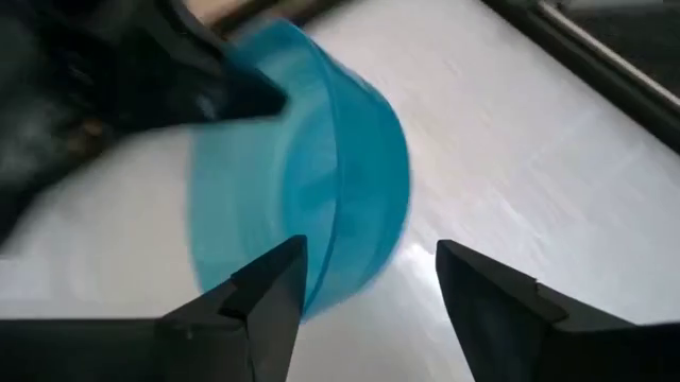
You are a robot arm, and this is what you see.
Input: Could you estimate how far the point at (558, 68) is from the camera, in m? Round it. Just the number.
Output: 0.35
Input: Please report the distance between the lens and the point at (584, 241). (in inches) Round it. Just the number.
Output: 11
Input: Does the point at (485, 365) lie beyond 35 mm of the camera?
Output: Yes
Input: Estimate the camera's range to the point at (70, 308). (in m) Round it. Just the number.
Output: 0.34
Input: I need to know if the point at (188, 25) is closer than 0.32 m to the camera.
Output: Yes
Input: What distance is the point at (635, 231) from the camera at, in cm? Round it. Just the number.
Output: 28
